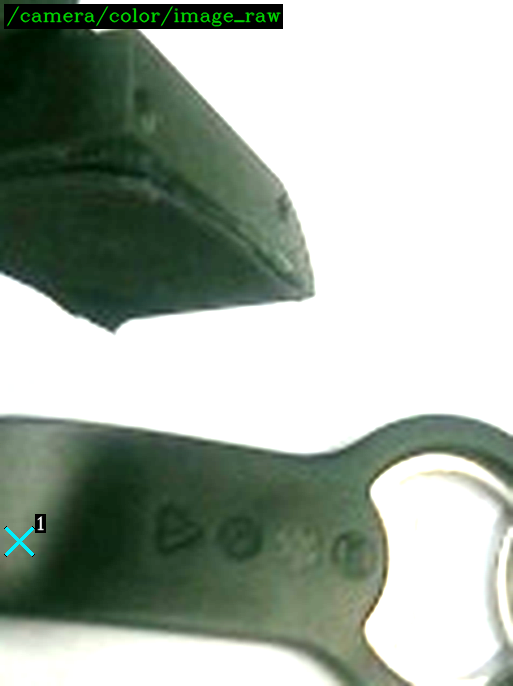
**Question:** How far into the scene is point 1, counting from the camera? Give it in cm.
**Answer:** 12 centimetres

